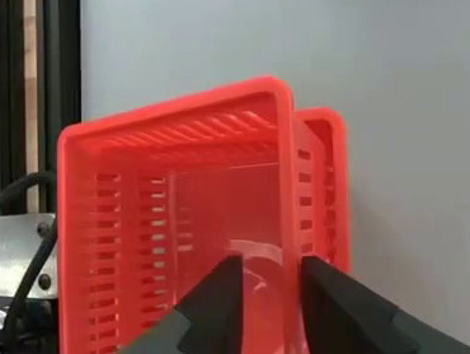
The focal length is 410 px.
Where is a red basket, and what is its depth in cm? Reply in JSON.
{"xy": [203, 173], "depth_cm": 19.1}
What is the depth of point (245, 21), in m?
0.212
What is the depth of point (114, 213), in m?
0.174
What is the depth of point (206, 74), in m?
0.221
